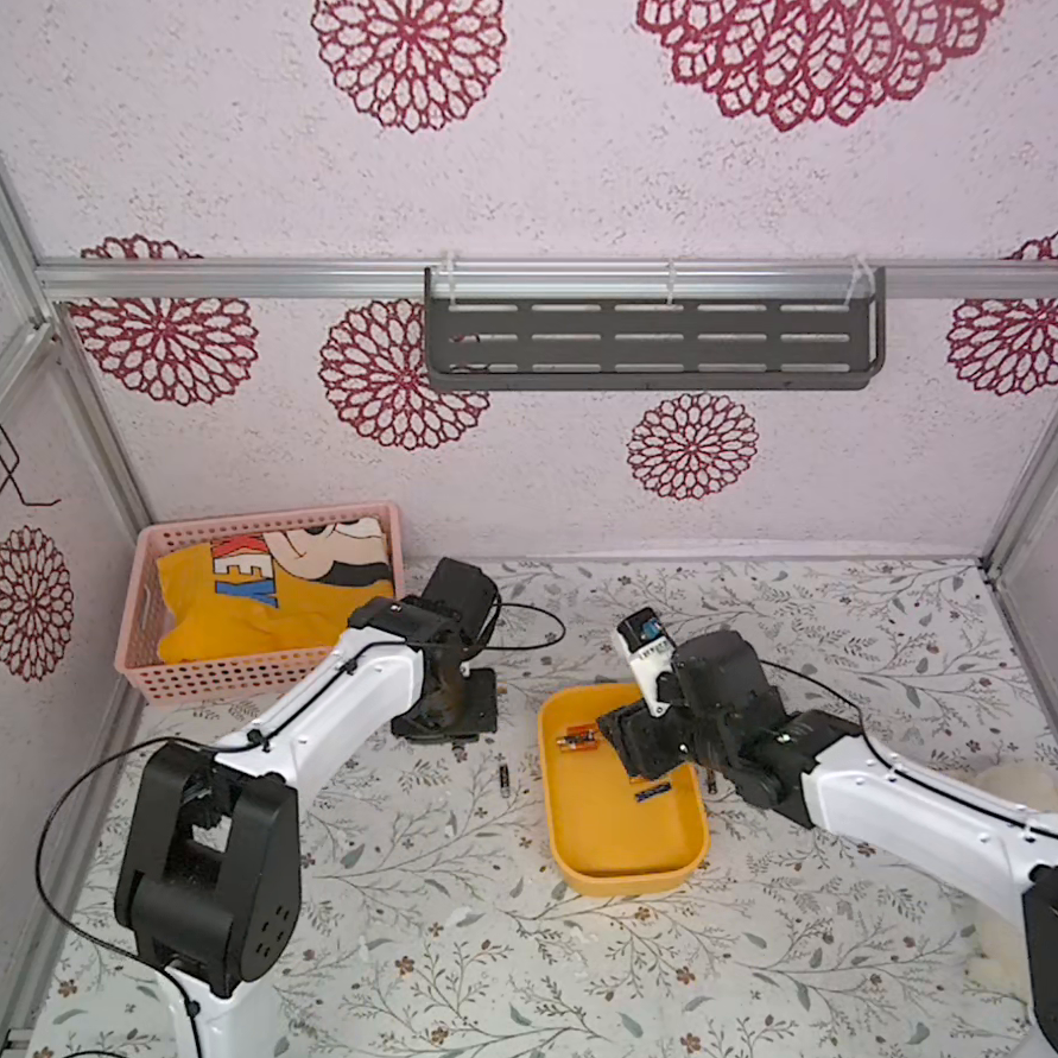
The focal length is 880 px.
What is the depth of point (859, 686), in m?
1.111
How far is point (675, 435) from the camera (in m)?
1.145
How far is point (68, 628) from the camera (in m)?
1.058
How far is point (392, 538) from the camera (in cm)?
116.7
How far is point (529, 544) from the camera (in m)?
1.275
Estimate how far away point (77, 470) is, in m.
1.085
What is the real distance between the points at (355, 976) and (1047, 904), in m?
0.642
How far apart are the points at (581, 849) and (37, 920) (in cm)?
59.8
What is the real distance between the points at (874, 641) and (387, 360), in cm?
70.9
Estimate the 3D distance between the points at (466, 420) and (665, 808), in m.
0.535
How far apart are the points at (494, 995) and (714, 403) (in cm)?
74.1
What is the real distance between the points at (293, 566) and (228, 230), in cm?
39.7
